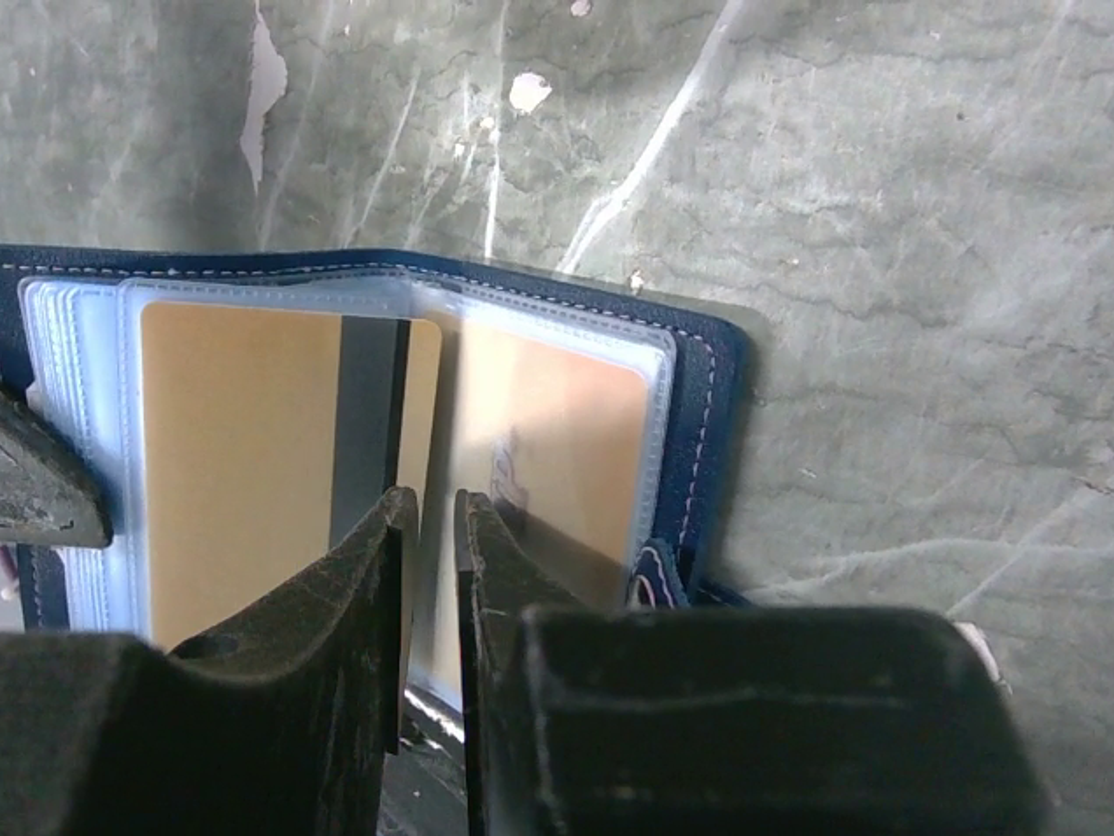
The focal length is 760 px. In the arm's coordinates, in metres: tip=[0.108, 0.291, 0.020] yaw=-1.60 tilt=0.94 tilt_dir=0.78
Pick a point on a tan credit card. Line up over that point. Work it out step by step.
Tan credit card: at (237, 360)
Where the gripper would land: (482, 494)
Error right in the picture ≈ -0.023 m
Error up in the picture ≈ 0.031 m
Picture right, in the arm's axes = (cos(yaw), sin(yaw)) = (cos(-1.60), sin(-1.60)) = (-0.029, -1.000)
Picture up, in the arm's axes = (-sin(yaw), cos(yaw)) = (1.000, -0.029)
Move = error right × picture right + error up × picture up = -0.023 × (-0.029, -1.000) + 0.031 × (1.000, -0.029) = (0.032, 0.022) m
Goal = tip + move = (0.108, 0.291) + (0.032, 0.022) = (0.140, 0.313) m
Length of the move = √(0.032² + 0.022²) = 0.039 m
Lined up before the move (within 0.02 m)? 0.039 ≥ 0.02, so no
